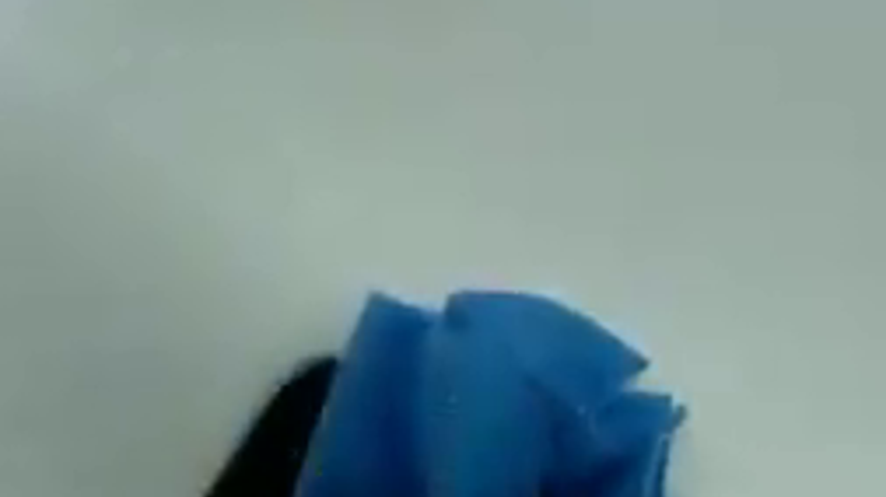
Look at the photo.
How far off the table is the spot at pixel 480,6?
It's 0 millimetres up.
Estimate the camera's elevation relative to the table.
The camera is at 149 millimetres.
